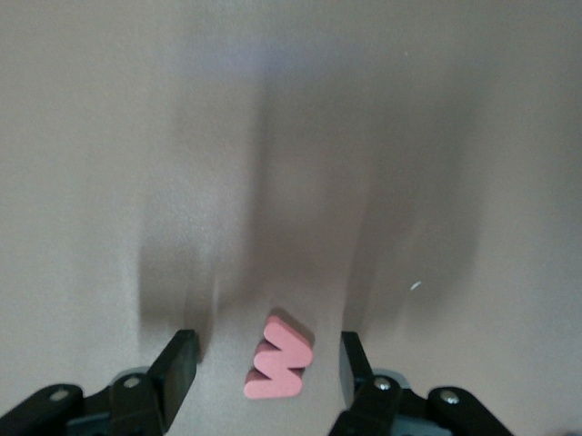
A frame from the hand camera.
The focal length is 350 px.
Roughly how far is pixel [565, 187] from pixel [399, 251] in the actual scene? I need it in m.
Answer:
They're about 0.082m apart.
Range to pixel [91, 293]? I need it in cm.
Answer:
That's 15.3cm.
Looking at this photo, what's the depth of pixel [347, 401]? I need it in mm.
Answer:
Roughly 134mm from the viewpoint.
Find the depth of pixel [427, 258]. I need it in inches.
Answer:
It's roughly 6.3in from the lens.
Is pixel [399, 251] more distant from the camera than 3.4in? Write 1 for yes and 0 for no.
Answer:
1
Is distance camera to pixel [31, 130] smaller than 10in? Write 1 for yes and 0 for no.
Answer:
1
